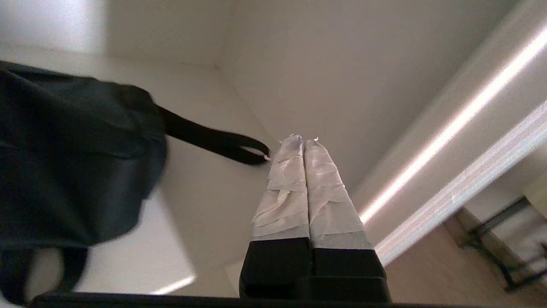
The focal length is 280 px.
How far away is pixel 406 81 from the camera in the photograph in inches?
13.60

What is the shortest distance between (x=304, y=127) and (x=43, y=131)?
1.170 ft

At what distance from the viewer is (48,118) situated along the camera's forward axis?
0.25 m

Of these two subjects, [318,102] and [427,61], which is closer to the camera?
[427,61]

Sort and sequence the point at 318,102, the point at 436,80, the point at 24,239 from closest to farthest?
the point at 24,239 < the point at 436,80 < the point at 318,102

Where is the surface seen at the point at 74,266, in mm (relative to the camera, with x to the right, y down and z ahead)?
(-189, 103, 261)

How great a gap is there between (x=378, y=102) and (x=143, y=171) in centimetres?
30.6

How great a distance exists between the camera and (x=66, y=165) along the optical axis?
259 mm

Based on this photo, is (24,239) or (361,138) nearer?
(24,239)

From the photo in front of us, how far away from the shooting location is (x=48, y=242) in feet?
0.79

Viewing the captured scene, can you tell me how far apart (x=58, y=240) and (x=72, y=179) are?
0.182 ft

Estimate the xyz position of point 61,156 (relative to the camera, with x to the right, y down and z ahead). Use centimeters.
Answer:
(-19.9, -0.2, 25.9)

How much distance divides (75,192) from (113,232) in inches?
2.04

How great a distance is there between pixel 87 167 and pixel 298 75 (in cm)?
34.9

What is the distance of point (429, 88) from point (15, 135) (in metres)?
0.42

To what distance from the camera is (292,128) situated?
513 mm

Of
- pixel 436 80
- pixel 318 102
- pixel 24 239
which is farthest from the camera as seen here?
pixel 318 102

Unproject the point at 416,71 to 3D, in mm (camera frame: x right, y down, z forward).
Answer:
(173, -106, 336)

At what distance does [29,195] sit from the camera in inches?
9.33

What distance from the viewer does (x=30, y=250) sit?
0.24 metres

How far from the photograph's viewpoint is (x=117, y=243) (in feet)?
1.06

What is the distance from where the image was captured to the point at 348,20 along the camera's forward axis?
39.7cm
